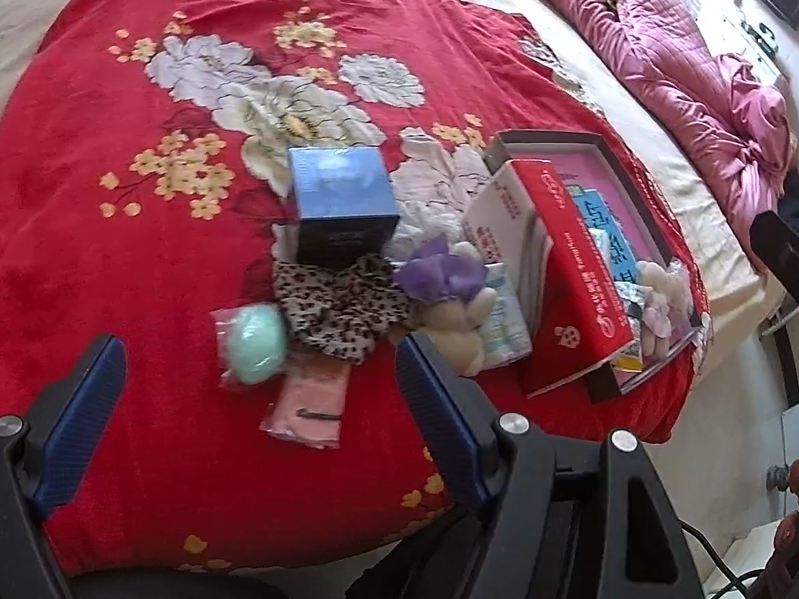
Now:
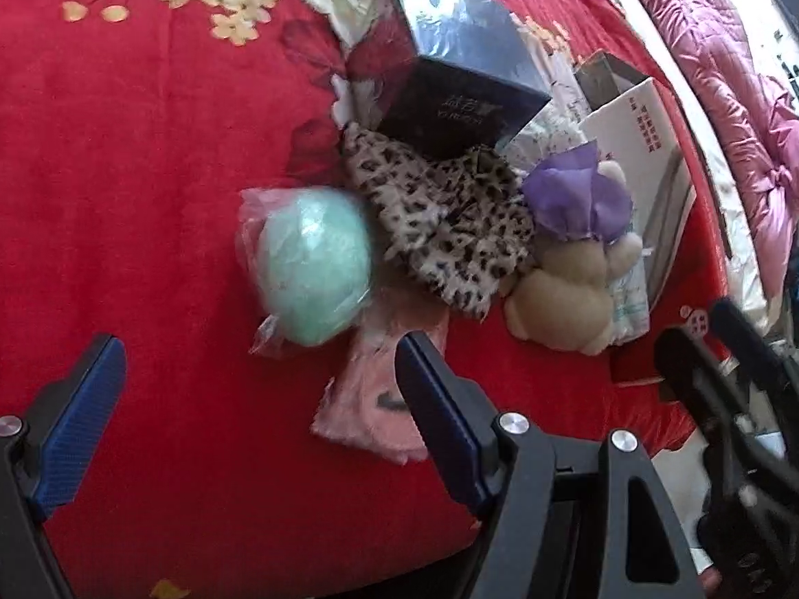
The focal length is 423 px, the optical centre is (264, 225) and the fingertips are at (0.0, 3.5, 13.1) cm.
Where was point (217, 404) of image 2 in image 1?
[208, 422]
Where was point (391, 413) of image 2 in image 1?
[308, 420]
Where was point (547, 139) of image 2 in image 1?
[422, 235]
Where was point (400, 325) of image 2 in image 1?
[310, 371]
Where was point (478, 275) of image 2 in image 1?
[354, 337]
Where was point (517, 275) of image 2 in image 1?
[406, 330]
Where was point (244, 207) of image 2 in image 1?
[215, 319]
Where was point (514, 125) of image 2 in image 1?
[384, 237]
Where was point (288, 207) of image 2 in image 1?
[235, 317]
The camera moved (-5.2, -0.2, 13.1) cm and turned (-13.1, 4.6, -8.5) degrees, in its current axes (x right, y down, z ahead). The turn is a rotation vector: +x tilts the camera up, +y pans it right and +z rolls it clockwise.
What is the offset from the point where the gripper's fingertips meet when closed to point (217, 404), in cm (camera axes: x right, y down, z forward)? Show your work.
In image 1: (208, 422)
Lens distortion: too large to triangulate
Estimated depth ≈ 13.8 cm
Right of the camera ≈ -1.6 cm
Down from the camera ≈ 6.3 cm
Offset = (right, down, depth) - fingertips = (-1.6, 6.3, 13.8) - (0.0, 3.5, 13.1) = (-1.6, 2.8, 0.7) cm
Is that point where the fingertips would close? no
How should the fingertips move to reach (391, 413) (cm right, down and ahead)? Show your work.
In image 1: (308, 420)
Lens distortion: too large to triangulate
Estimated depth ≈ 13.6 cm
Right of the camera ≈ 4.6 cm
Down from the camera ≈ 6.7 cm
Offset = (right, down, depth) - fingertips = (4.6, 6.7, 13.6) - (0.0, 3.5, 13.1) = (4.6, 3.2, 0.5) cm
Is that point where the fingertips would close? no
